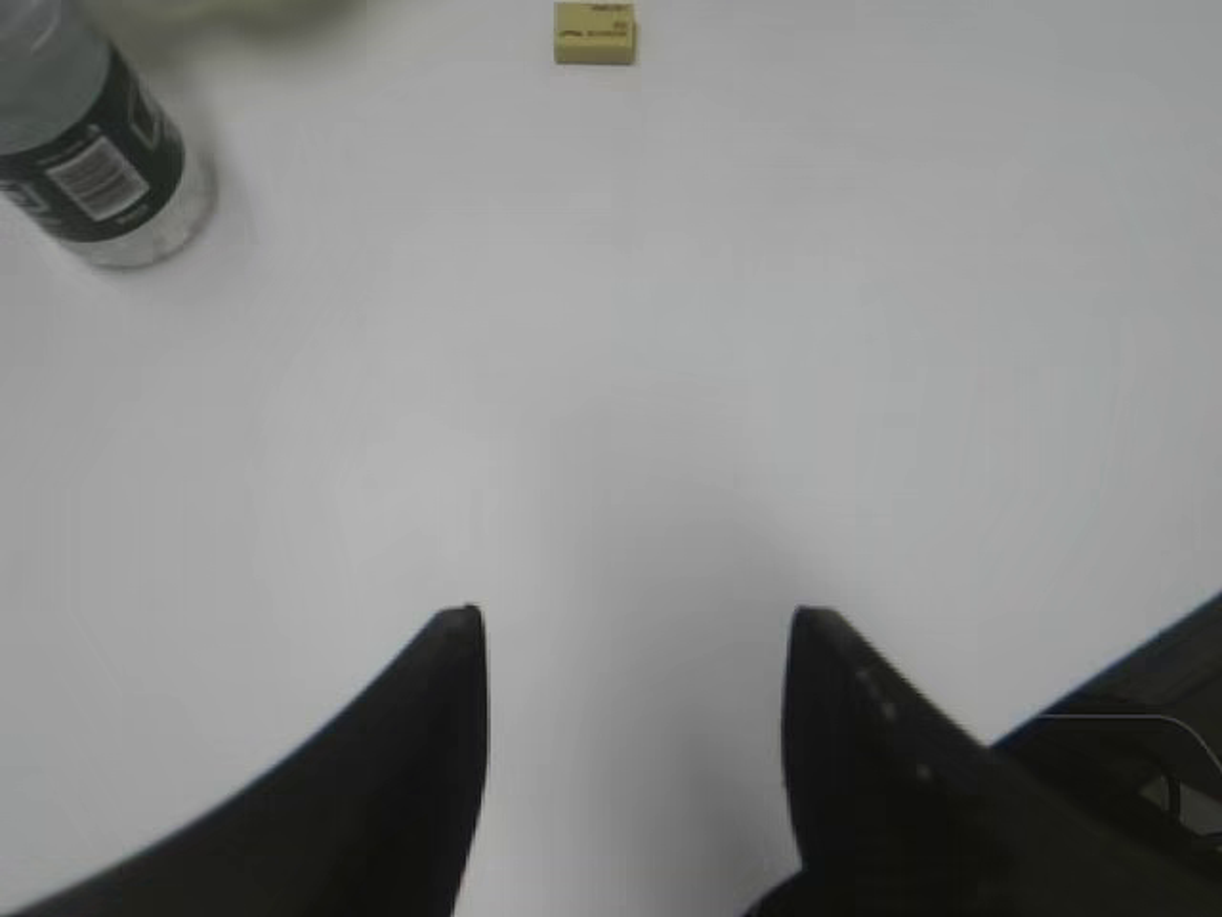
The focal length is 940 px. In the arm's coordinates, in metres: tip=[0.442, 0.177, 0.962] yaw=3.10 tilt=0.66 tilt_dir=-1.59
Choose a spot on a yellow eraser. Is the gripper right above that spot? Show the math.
Yellow eraser: at (596, 33)
Going straight down, the gripper lands at: (629, 691)
Error right in the image ≈ -0.014 m
Error up in the image ≈ 0.250 m
Image right, in the arm's axes = (cos(yaw), sin(yaw)) = (cos(3.10), sin(3.10)) = (-0.999, 0.042)
Image up, in the arm's axes = (-sin(yaw), cos(yaw)) = (-0.042, -0.999)
Move = error right * image right + error up * image up = -0.014 * (-0.999, 0.042) + 0.250 * (-0.042, -0.999) = (0.003, -0.250) m
Goal = tip + move = (0.442, 0.177) + (0.003, -0.250) = (0.445, -0.073) m
Length of the move = sqrt(0.003^2 + (-0.250)^2) = 0.250 m
Lined up (within 0.02 m)? 0.250 >= 0.02, so no
